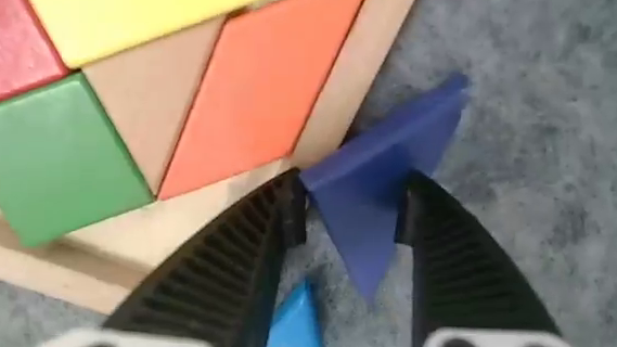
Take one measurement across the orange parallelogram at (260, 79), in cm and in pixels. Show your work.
True size ≈ 2.5 cm
Endpoints: (212, 56), (313, 104)
Size in the image = √((313 - 212)² + (104 - 56)²) = 112 px
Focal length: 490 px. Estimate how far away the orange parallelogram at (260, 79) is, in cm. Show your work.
Depth = focal length × true size / size in the image = 490 × 2.5 / 112 = 10.9 cm
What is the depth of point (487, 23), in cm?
11.6
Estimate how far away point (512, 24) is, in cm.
11.6
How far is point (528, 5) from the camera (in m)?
0.114
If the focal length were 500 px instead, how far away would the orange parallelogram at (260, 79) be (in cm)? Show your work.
Depth = focal length × true size / size in the image = 500 × 2.5 / 112 = 11.2 cm
